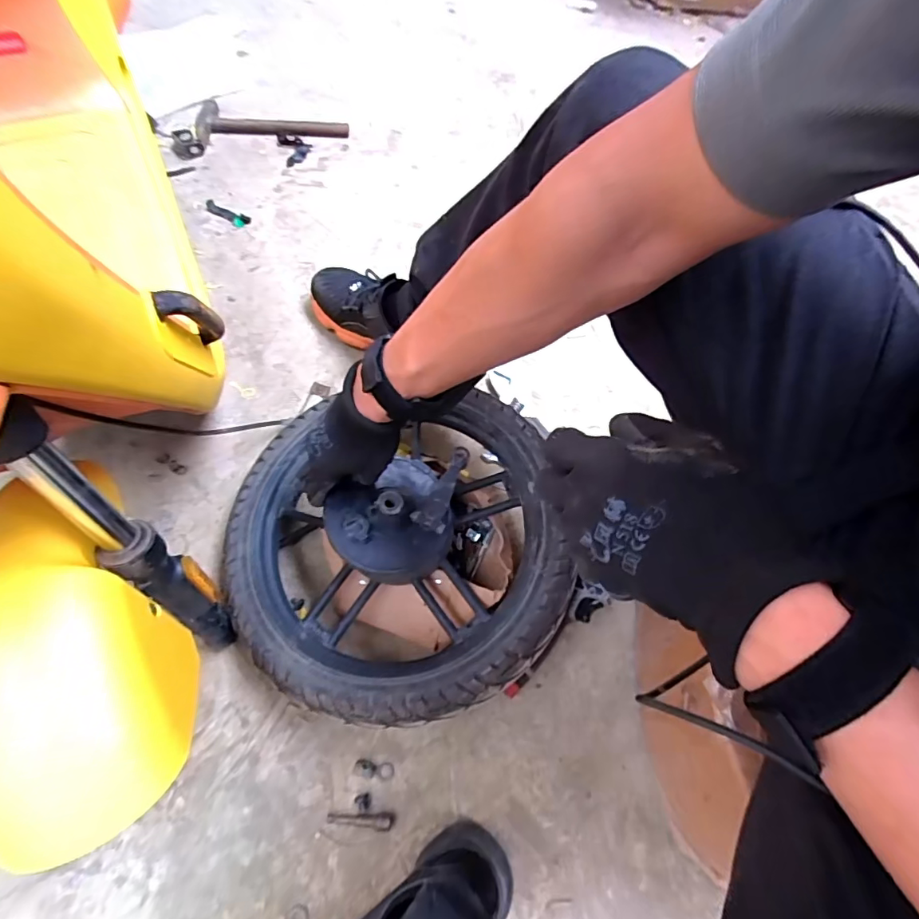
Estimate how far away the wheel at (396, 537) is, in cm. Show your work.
Edge pixels: (219, 566), (575, 568)
True size ~ 37.1 cm
Size in the image = sqrt((575 - 219)**2 + (568 - 566)**2) = 356 px
Focal length ~ 510 px
Distance = focal length * true size / size in the image = 510 * 37.1 / 356 = 53.1 cm
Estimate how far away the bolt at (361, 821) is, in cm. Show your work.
Edge pixels: (326, 821), (395, 821)
True size ~ 6.8 cm
Size in the image = 395 - 326 = 69 px
Distance = focal length * true size / size in the image = 510 * 6.8 / 69 = 50.3 cm
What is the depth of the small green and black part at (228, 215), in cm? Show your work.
Edge pixels: (205, 204), (250, 224)
True size ~ 8.4 cm
Size in the image = sqrt((250 - 205)**2 + (224 - 204)**2) = 49 px
Distance = focal length * true size / size in the image = 510 * 8.4 / 49 = 87.4 cm
